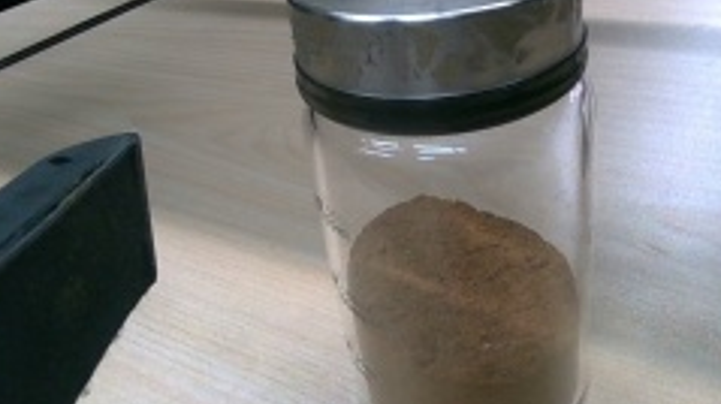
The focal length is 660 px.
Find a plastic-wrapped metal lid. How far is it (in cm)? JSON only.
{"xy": [435, 16], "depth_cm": 10.2}
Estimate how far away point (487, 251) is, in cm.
12.1
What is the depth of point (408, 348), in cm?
13.5
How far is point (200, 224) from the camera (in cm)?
24.3
